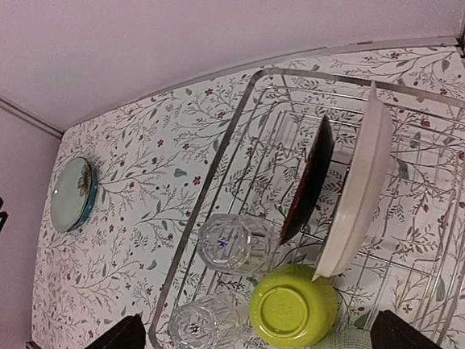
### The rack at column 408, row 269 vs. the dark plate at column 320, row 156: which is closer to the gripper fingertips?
dark plate

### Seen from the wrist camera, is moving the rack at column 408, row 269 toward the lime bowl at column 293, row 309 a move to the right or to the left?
left

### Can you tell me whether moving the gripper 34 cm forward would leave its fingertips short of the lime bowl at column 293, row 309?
no

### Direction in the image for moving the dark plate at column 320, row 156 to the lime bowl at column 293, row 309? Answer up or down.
down

